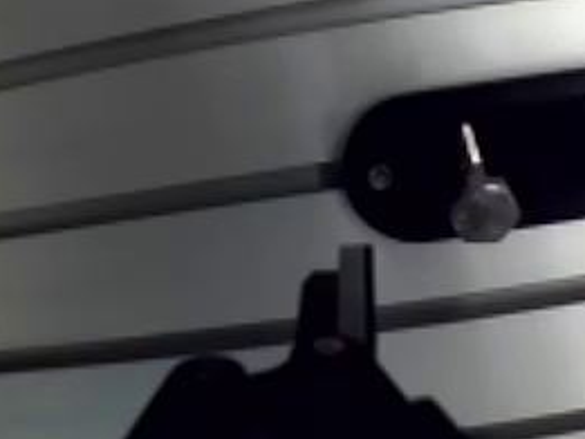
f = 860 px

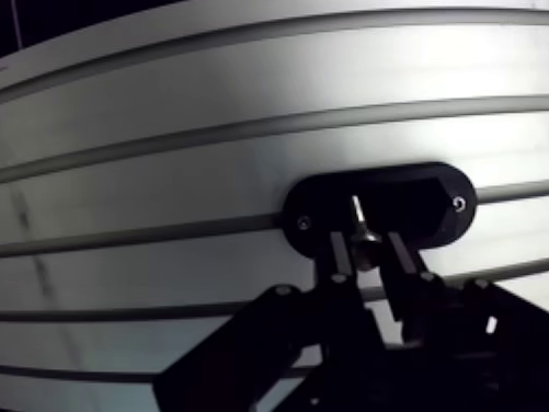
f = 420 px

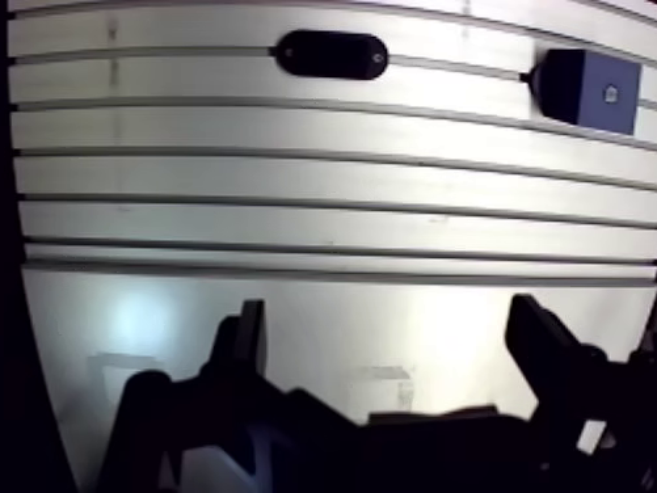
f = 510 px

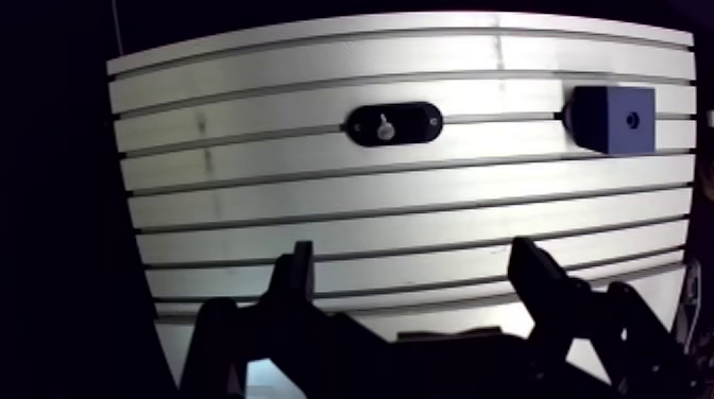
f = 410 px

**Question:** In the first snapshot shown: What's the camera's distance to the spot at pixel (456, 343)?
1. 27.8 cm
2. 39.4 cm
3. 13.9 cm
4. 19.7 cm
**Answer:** 1

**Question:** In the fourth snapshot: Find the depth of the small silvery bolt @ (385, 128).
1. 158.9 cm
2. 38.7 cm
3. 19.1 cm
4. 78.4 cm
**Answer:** 2

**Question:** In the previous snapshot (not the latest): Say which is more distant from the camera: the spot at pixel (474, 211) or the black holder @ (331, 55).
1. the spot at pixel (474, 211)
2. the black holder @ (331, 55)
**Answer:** 1

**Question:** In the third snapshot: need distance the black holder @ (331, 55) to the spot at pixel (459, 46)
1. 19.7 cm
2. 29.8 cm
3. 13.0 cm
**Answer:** 3

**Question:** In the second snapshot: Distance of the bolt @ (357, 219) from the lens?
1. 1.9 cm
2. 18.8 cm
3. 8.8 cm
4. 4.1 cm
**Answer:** 2

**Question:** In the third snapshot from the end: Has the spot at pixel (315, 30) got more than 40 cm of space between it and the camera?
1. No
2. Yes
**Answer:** 1

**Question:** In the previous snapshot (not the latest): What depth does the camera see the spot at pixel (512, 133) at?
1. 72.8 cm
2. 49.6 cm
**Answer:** 2

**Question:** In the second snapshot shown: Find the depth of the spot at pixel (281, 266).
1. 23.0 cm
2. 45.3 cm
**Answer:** 1

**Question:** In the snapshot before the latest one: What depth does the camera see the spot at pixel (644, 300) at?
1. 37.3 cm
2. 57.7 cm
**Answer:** 2

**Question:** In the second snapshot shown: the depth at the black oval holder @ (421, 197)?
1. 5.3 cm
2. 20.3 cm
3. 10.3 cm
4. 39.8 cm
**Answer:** 2

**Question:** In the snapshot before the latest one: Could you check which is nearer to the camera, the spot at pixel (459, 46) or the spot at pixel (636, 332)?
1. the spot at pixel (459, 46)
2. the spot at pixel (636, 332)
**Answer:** 1

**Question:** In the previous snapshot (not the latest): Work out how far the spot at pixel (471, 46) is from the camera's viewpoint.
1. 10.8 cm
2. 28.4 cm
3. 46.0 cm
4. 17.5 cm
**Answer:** 3

